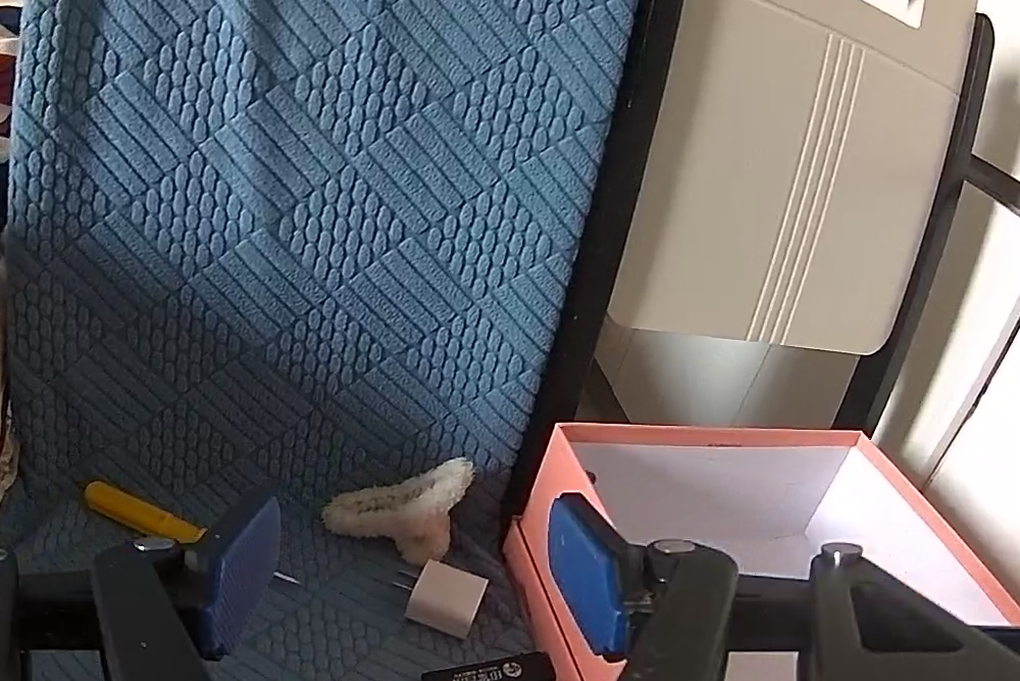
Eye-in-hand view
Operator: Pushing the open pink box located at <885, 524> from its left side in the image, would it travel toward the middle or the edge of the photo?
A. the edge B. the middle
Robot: A. the edge
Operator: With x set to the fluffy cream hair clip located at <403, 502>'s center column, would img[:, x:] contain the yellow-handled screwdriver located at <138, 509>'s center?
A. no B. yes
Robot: A. no
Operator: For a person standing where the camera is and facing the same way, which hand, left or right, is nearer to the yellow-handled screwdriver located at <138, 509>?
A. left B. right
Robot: A. left
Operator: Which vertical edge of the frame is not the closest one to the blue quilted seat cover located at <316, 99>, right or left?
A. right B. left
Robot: A. right
